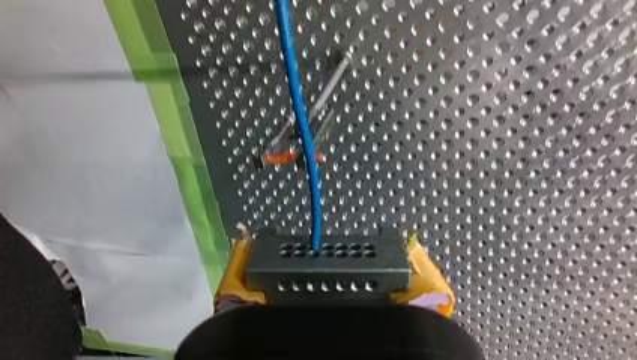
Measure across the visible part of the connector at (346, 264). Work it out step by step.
Actual size ≈ 4.4 cm
Edges: (246, 267), (407, 263)
Size in the image = √((407 - 246)² + (267 - 263)²) = 161 px
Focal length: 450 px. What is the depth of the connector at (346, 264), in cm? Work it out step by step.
Depth = focal length × actual size / size in the image = 450 × 4.4 / 161 = 12.3 cm
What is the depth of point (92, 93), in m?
0.456
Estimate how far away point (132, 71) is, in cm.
42.5
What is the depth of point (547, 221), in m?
0.408
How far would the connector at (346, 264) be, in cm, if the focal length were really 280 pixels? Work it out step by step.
Depth = focal length × actual size / size in the image = 280 × 4.4 / 161 = 7.7 cm
